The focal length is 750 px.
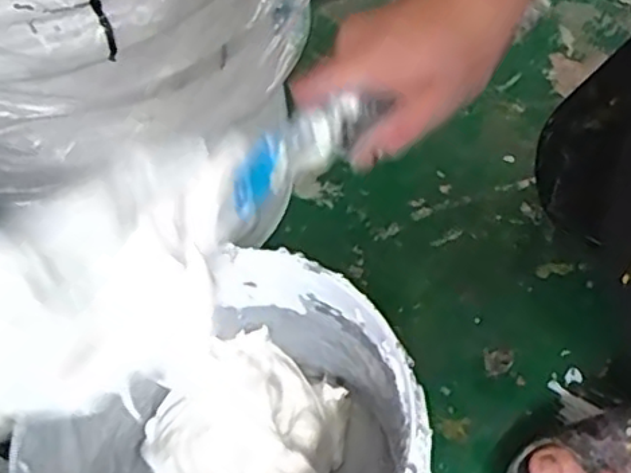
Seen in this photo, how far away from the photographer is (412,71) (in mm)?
395

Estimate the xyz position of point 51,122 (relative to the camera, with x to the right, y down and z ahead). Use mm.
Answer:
(-157, -69, 474)

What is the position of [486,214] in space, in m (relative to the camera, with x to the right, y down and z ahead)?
(0.164, -0.021, 0.709)

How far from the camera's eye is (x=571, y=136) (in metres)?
0.57

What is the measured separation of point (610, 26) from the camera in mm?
828

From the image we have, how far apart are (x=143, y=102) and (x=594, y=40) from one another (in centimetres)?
55.5

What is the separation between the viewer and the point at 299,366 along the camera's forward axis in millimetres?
591

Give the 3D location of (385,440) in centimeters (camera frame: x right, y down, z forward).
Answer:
(5.1, 14.7, 54.5)

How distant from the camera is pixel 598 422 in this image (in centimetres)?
53.0

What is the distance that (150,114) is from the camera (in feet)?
1.62

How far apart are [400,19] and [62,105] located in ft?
0.69

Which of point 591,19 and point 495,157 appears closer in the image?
point 495,157

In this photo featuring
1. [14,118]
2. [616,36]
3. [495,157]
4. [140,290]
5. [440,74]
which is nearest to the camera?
[140,290]

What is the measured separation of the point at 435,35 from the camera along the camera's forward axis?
39.3 cm

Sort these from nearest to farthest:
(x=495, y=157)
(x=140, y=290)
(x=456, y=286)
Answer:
(x=140, y=290), (x=456, y=286), (x=495, y=157)

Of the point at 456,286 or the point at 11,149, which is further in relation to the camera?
the point at 456,286

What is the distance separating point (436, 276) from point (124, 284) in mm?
440

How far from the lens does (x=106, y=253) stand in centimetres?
26.4

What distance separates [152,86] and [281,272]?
141 millimetres

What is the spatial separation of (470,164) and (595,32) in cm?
24.4

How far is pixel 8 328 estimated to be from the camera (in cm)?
25.3

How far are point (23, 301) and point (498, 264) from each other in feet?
1.64

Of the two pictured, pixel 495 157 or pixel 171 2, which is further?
pixel 495 157
